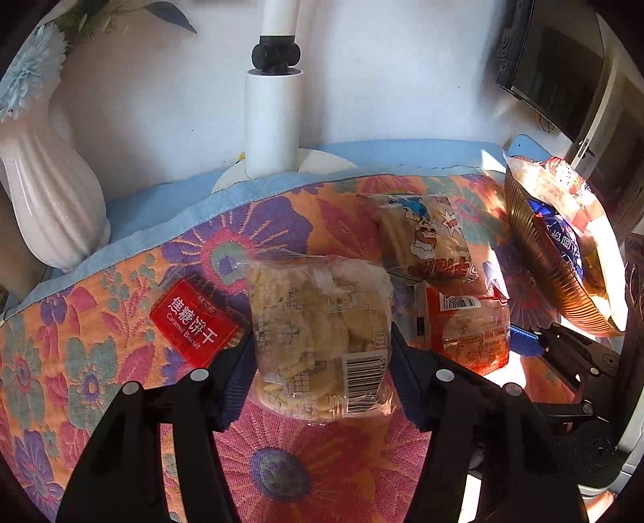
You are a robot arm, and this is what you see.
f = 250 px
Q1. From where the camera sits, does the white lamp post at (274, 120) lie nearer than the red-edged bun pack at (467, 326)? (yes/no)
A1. No.

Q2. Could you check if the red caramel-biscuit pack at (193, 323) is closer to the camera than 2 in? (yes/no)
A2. No.

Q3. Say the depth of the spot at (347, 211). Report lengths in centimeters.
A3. 18.2 cm.

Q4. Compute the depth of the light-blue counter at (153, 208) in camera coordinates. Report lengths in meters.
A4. 0.205 m.

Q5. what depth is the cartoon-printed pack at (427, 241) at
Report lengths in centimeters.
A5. 14.8 cm.

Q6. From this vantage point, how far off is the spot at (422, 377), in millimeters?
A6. 75 mm.

